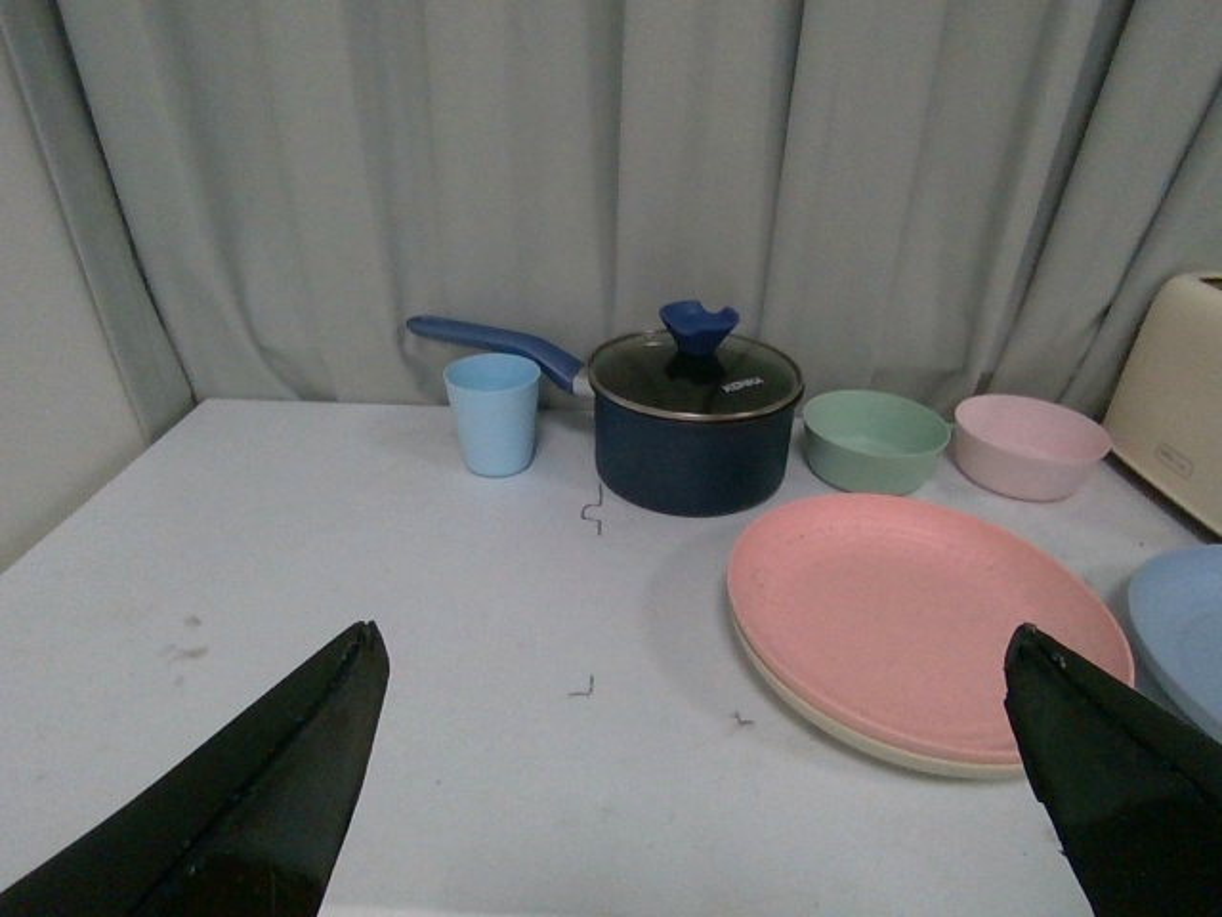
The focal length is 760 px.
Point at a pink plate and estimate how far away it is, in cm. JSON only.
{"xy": [881, 606], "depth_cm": 48.2}
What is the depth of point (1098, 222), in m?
0.60
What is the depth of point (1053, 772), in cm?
9.0
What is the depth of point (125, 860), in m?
0.06
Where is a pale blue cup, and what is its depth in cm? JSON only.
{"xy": [489, 386], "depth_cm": 63.4}
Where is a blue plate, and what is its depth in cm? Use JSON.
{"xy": [1177, 587], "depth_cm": 49.7}
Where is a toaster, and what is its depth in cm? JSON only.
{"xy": [1165, 411], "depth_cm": 60.5}
